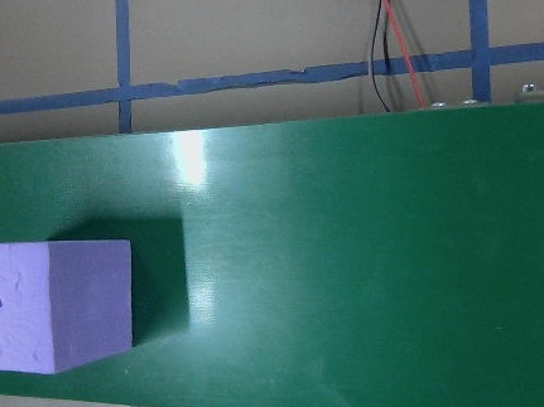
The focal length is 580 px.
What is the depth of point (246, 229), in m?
0.300
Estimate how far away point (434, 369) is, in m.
0.274
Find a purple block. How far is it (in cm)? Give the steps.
Location: (42, 305)
Endpoints: (39, 242), (42, 374)
Size in the image = √((42 − 39)² + (374 − 242)²) = 132 px
Actual size ≈ 6.3 cm
Depth = focal length × actual size / size in the image = 580 × 6.3 / 132 = 27.7 cm
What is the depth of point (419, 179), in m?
0.275
